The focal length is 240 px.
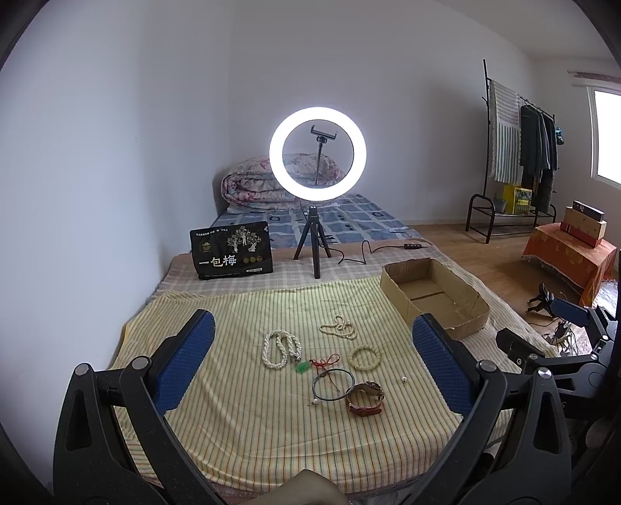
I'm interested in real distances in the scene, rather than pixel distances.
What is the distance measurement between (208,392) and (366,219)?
1093 millimetres

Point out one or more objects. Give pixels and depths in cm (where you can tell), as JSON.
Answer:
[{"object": "black bag", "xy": [232, 251], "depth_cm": 65.5}, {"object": "pale bead bracelet", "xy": [365, 356]}, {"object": "brown leather watch", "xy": [365, 398], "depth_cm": 31.2}, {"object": "ring light", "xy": [317, 159]}, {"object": "small cream bead chain", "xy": [340, 328]}, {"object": "thick white twisted necklace", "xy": [281, 348]}]

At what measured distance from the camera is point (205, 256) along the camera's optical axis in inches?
24.97

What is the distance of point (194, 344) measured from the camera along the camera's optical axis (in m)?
0.087

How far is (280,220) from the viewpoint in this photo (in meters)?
1.213

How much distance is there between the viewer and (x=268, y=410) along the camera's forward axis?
0.295 meters

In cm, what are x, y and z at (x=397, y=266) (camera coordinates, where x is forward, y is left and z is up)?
(59.2, -22.3, -5.6)

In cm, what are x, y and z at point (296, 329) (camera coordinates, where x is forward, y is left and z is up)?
(47.0, 3.0, -17.2)

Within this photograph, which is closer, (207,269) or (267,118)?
(207,269)

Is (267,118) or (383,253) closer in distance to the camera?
(383,253)

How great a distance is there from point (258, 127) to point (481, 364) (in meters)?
1.861

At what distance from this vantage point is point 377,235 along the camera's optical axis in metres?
0.993

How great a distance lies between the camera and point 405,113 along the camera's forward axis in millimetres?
1667

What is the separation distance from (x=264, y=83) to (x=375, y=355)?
1841mm

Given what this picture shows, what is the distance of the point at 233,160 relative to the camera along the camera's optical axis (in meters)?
1.681

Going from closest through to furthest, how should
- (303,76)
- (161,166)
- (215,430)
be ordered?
(215,430) → (161,166) → (303,76)

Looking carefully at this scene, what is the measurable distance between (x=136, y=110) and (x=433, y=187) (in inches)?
87.11

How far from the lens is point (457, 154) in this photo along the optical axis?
1837 mm
